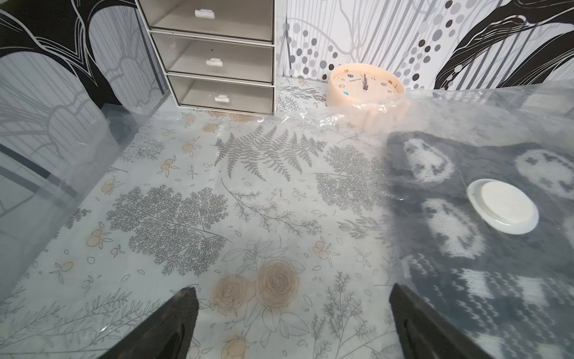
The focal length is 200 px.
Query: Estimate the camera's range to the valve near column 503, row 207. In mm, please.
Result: 234 mm.
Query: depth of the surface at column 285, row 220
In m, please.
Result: 0.222 m.
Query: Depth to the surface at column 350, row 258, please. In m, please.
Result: 0.203 m.
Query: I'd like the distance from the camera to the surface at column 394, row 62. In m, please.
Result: 0.392 m.
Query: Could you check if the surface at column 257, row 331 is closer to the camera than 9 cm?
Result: No.
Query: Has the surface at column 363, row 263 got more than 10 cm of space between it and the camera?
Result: Yes.
